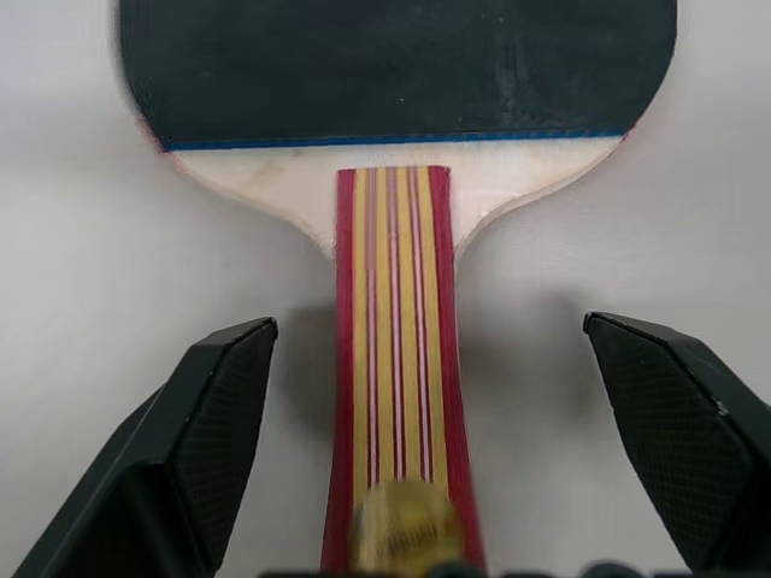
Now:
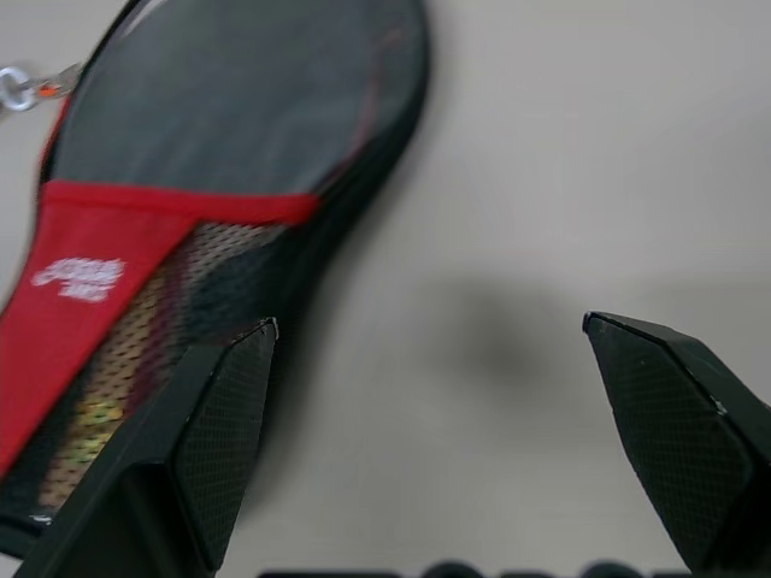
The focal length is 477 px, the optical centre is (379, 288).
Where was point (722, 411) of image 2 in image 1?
on the gripper
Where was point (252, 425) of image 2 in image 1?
on the gripper
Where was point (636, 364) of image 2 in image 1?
on the gripper
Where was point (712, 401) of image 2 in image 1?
on the gripper
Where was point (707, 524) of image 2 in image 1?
on the gripper
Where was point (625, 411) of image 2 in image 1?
on the gripper
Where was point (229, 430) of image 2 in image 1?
on the gripper
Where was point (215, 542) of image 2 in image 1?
on the gripper
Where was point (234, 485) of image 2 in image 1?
on the gripper
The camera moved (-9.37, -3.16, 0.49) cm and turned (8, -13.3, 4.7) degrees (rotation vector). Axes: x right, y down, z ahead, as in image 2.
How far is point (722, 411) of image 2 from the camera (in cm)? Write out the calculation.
In image 1: it moves with the camera, so can't triangulate
Depth ≈ 6.4 cm
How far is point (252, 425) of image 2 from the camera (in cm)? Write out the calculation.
In image 1: it moves with the camera, so can't triangulate
Depth ≈ 8.8 cm
